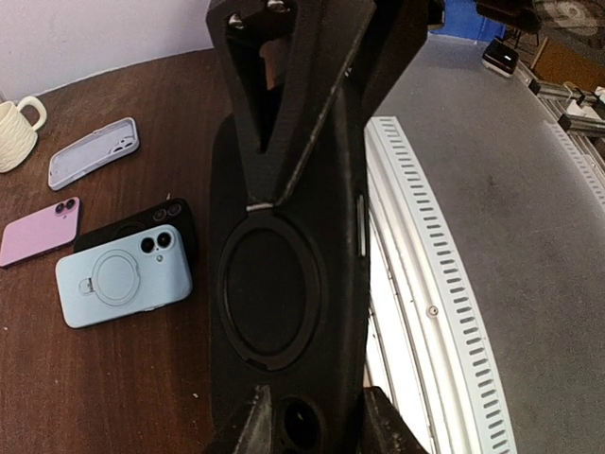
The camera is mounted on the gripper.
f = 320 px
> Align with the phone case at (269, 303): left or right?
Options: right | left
left
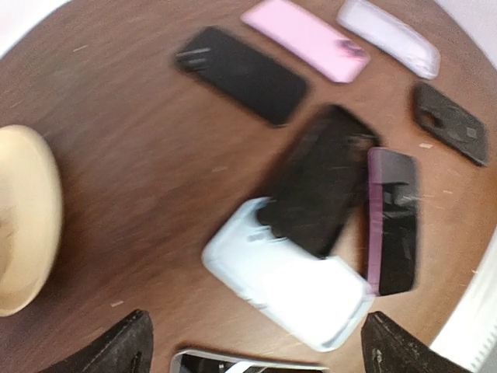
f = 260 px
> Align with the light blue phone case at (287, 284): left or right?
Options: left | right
right
